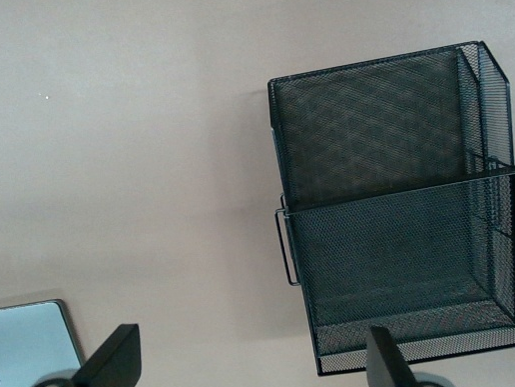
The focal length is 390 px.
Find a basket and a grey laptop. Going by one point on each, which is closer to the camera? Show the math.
Basket: pixel (405, 209), depth ≈ 54.2 cm
Grey laptop: pixel (15, 346), depth ≈ 60.2 cm
Compare the depths: 54.2 < 60.2
Closer to the camera: basket
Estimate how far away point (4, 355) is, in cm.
60.6
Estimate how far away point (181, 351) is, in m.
0.610
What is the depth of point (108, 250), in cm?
57.0
